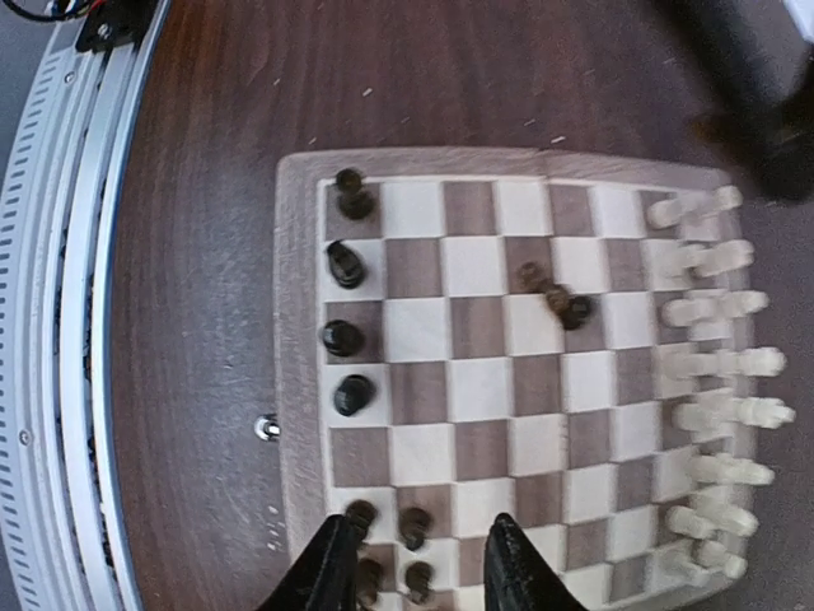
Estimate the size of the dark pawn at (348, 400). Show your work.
True size: about 2.1 cm
Endpoints: (340, 414), (365, 377)
Size in pixels = sqrt((365 - 340)^2 + (414 - 377)^2) = 45 px
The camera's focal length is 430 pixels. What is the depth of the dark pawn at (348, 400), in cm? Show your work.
Distance from the camera = focal length * true size / size in pixels = 430 * 2.1 / 45 = 20.1 cm
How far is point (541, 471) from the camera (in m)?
0.202
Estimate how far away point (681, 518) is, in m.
0.194
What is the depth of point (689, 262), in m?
0.213
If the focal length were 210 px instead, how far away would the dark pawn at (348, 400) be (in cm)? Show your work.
Distance from the camera = focal length * true size / size in pixels = 210 * 2.1 / 45 = 9.8 cm
